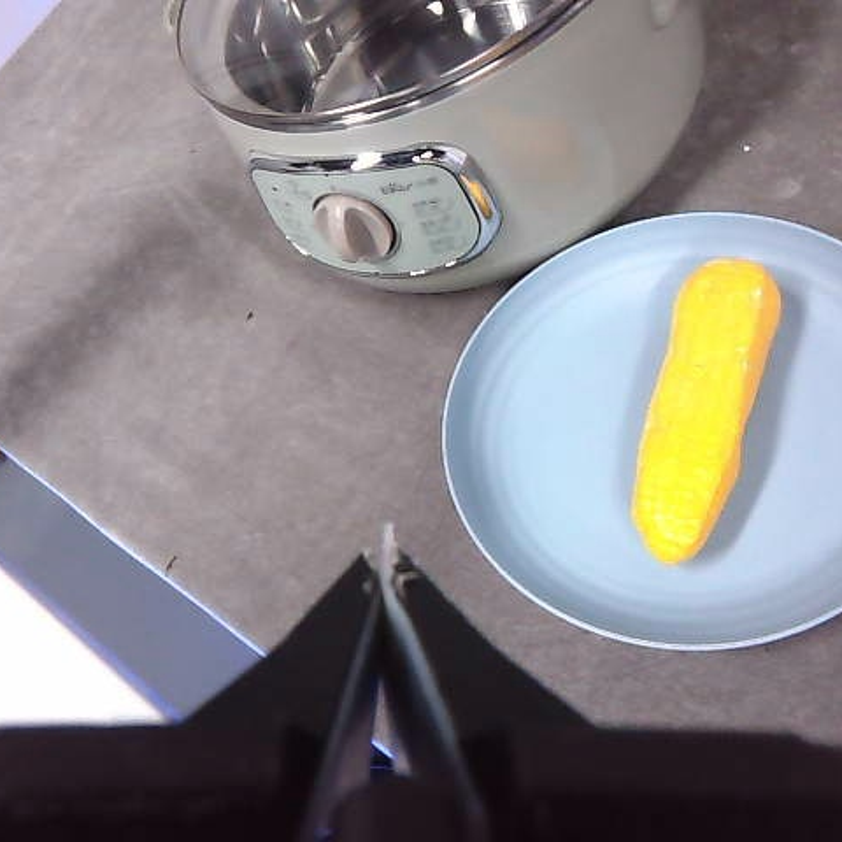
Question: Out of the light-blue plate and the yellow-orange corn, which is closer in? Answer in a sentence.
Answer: The yellow-orange corn is closer to the camera.

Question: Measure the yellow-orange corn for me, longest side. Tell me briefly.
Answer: 131mm.

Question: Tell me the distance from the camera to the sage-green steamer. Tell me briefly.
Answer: About 349mm from the camera.

